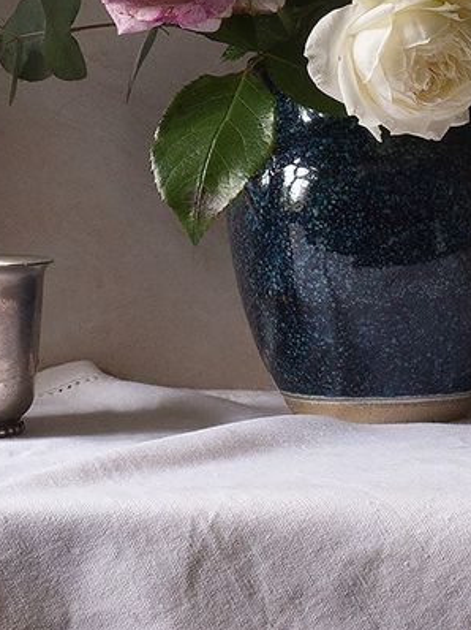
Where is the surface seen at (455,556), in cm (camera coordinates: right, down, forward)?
(9, 10, 63)

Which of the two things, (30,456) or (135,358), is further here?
(135,358)

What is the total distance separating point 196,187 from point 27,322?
121mm

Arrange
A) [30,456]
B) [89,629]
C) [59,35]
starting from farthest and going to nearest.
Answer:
[59,35] → [30,456] → [89,629]

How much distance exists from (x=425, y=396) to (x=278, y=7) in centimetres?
23

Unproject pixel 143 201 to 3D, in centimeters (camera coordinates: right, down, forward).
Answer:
(-6, -8, 103)

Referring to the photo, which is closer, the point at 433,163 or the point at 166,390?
the point at 433,163

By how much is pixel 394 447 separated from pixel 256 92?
0.21 m

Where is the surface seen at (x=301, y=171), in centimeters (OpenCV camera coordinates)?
(4, -8, 82)

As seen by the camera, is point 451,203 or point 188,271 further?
point 188,271

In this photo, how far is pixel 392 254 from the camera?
81 cm

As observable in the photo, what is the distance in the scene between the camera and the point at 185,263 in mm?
1034

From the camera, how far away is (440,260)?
815 millimetres

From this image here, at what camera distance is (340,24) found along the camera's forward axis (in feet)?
2.49

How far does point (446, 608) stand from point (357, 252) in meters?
0.24

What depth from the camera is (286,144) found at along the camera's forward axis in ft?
2.71

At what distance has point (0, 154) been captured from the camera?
40.1 inches

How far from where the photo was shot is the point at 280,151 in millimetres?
831

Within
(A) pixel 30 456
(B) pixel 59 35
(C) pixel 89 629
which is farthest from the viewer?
(B) pixel 59 35

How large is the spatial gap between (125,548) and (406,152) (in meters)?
0.30

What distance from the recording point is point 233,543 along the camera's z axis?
25.0 inches

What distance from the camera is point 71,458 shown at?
0.74 m

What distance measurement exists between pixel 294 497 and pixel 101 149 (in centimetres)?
44
